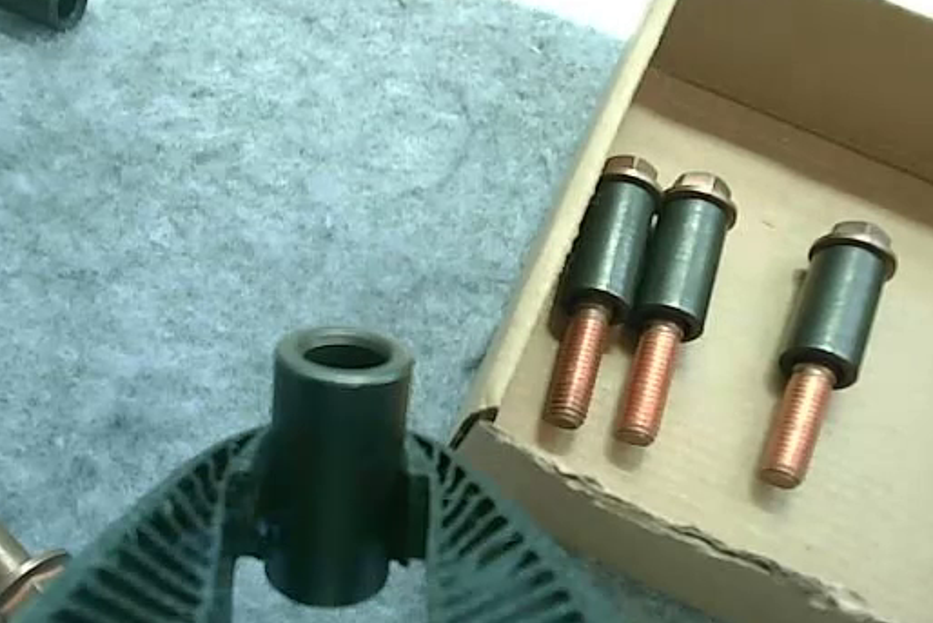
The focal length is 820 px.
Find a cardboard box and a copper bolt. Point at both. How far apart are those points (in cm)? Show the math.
Cardboard box: pixel (768, 77), depth ≈ 24.1 cm
Copper bolt: pixel (810, 387), depth ≈ 19.8 cm
Difference in the image plane ≈ 8.7 cm
Depth difference = 24.1 − 19.8 = 4.3 cm
Straight-line distance = √(difference in the image plane² + depth difference²) = √(8.7² + 4.3²) = 9.7 cm
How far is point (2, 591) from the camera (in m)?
0.160
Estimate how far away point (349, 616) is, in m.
0.176
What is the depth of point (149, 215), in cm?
21.5
